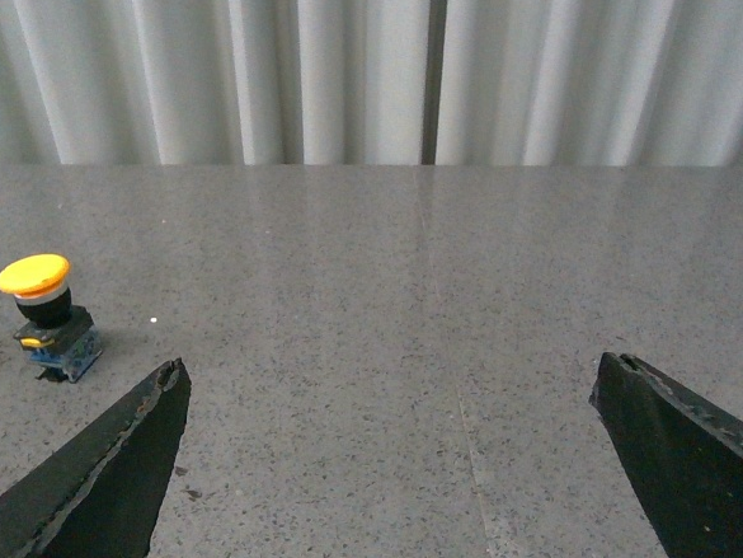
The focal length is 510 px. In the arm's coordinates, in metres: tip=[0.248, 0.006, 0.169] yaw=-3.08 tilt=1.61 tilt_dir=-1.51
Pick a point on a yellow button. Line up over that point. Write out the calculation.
Yellow button: at (33, 277)
Spot straight below the gripper: below the picture
Error right in the picture ~ -0.186 m
Error up in the picture ~ 0.173 m
Picture right, in the arm's axes = (cos(yaw), sin(yaw)) = (cos(-3.08), sin(-3.08)) = (-0.998, -0.062)
Picture up, in the arm's axes = (-sin(yaw), cos(yaw)) = (0.062, -0.998)
Move = error right * picture right + error up * picture up = -0.186 * (-0.998, -0.062) + 0.173 * (0.062, -0.998) = (0.196, -0.161) m
New position = tip + move = (0.248, 0.006) + (0.196, -0.161) = (0.444, -0.155) m
Length of the move = sqrt(0.196**2 + (-0.161)**2) = 0.254 m
Lined up before the move (within 0.02 m)? 0.254 >= 0.02, so no
